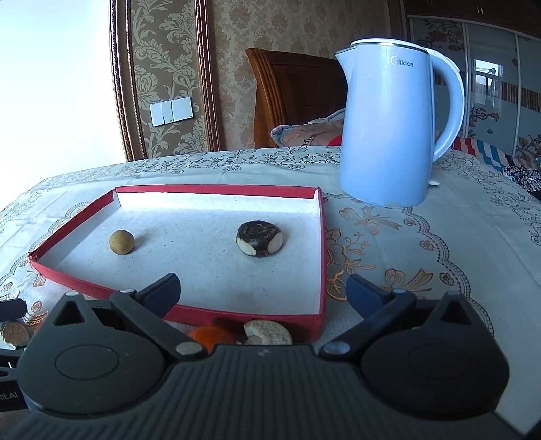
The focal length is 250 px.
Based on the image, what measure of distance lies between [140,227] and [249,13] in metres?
1.221

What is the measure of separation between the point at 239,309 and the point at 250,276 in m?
0.039

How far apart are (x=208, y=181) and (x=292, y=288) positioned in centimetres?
27.8

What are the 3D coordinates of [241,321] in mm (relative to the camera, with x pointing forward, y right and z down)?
(152, -14, 69)

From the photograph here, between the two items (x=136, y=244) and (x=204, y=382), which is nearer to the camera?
(x=204, y=382)

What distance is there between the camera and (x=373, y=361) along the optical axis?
0.048 metres

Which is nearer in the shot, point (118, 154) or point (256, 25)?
point (118, 154)

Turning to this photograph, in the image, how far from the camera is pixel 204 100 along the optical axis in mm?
967

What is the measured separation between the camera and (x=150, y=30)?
69.9 cm

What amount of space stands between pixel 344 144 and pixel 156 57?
0.828 meters

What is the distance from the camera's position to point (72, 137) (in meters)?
0.709

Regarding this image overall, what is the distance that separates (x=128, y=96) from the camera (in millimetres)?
753

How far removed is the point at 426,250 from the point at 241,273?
0.197 metres

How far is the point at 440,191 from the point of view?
13.84 inches

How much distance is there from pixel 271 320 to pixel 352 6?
7.439 ft

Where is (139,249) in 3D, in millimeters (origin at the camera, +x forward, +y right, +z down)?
(267, -143, 41)

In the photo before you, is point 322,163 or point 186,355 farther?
point 322,163

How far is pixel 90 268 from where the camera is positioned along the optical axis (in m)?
0.238

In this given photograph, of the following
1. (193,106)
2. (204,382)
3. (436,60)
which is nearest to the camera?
(204,382)

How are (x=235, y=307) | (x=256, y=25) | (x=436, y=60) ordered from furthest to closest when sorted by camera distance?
1. (x=256, y=25)
2. (x=436, y=60)
3. (x=235, y=307)

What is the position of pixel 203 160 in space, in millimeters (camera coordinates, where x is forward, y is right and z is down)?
(549, -132, -121)

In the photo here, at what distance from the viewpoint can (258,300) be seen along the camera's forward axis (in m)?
0.200

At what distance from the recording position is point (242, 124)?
1190 mm
